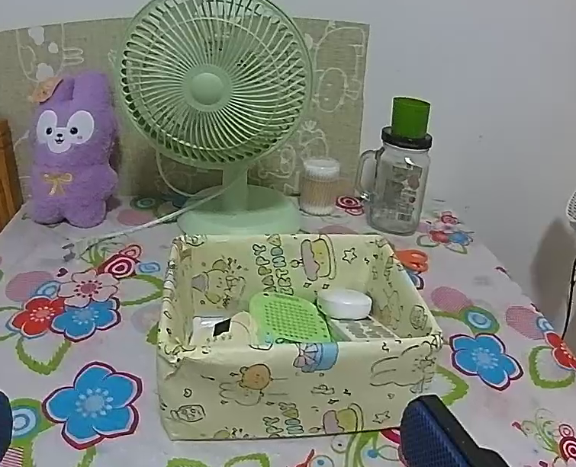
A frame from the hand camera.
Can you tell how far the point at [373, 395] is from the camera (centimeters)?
32.3 cm
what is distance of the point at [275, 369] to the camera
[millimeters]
292 mm
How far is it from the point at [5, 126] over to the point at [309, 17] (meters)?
0.497 m
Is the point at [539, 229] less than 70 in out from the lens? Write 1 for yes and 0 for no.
1
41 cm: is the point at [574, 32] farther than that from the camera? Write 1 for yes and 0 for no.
1
